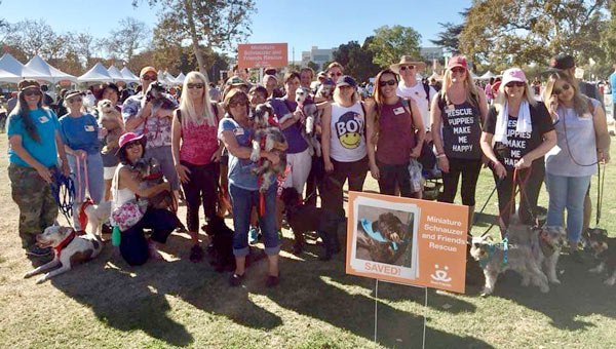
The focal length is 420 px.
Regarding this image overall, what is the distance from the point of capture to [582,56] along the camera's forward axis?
39938mm

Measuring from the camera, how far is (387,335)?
3.13 m

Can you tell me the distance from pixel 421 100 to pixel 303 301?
3096mm

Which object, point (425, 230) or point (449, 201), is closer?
point (425, 230)

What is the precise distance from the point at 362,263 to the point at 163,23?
812 inches

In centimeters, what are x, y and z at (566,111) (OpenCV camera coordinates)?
(238, -58, 385)

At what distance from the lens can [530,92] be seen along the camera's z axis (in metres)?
3.67

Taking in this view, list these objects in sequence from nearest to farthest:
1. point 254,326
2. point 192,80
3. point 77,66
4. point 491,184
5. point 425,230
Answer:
point 425,230 < point 254,326 < point 192,80 < point 491,184 < point 77,66

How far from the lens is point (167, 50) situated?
858 inches

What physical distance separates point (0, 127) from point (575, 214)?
21637 mm

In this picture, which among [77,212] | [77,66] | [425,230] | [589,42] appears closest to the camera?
[425,230]

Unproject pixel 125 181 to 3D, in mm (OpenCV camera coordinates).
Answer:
(-1877, 69, 4301)

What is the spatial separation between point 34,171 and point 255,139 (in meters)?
2.86

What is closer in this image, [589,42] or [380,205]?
[380,205]

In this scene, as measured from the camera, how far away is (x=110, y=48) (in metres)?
50.6

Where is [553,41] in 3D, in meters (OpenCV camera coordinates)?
(13.95, -7.54, 23.69)

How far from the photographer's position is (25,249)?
4.94 m

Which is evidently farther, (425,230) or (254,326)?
(254,326)

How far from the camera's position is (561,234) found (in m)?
3.57

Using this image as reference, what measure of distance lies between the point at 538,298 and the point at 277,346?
224 centimetres

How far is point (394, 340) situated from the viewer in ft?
10.1

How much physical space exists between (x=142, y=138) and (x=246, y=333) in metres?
2.35

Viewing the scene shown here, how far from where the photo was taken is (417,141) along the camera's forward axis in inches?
173
